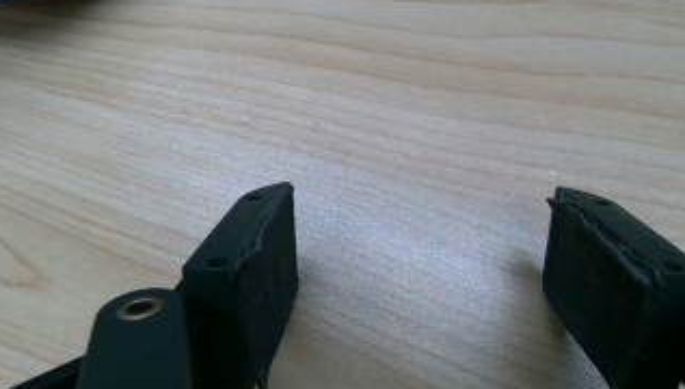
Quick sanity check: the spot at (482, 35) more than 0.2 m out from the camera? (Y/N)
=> N
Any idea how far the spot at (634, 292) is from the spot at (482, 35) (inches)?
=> around 4.1 in
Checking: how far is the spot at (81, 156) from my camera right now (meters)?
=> around 0.130 m
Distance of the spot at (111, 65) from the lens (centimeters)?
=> around 14.6 cm
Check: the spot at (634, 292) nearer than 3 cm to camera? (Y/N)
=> N
